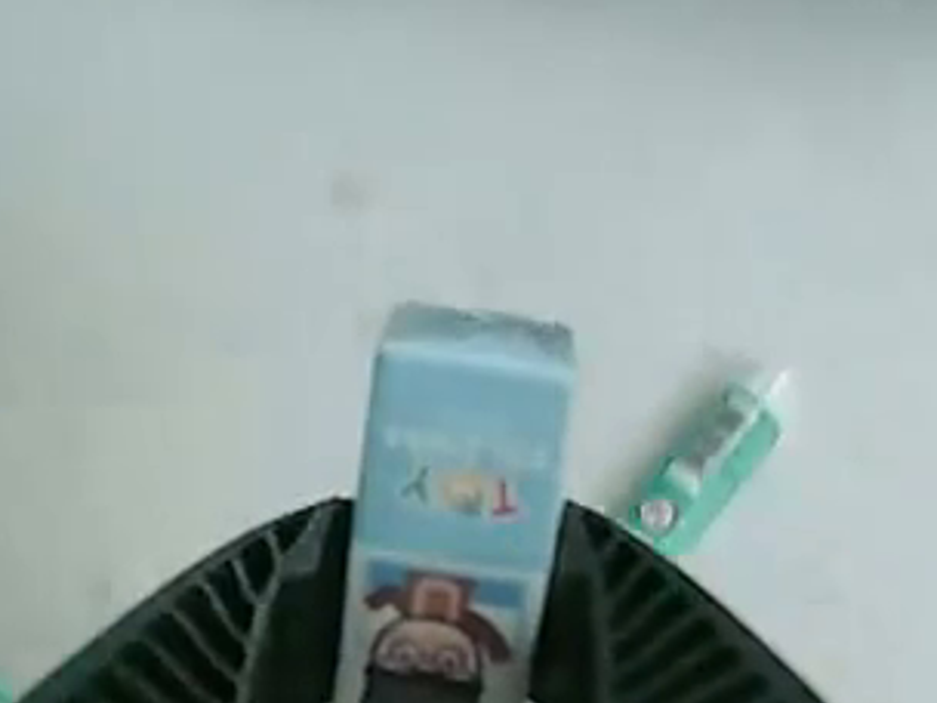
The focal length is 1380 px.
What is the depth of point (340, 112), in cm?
40.8
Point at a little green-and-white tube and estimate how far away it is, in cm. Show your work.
Position in the image: (698, 464)
Edges: (675, 423), (743, 482)
Size in the image = √((743 - 675)² + (482 - 423)²) = 90 px
Real size ≈ 2.4 cm
Distance from the camera = focal length × real size / size in the image = 1380 × 2.4 / 90 = 36.8 cm
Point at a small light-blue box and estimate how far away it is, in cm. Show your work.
Position in the image: (466, 417)
Edges: (341, 659), (525, 684)
Size in the image = √((525 - 341)² + (684 - 659)²) = 186 px
Real size ≈ 1.7 cm
Distance from the camera = focal length × real size / size in the image = 1380 × 1.7 / 186 = 12.6 cm
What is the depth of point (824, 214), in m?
0.39
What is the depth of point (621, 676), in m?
0.11
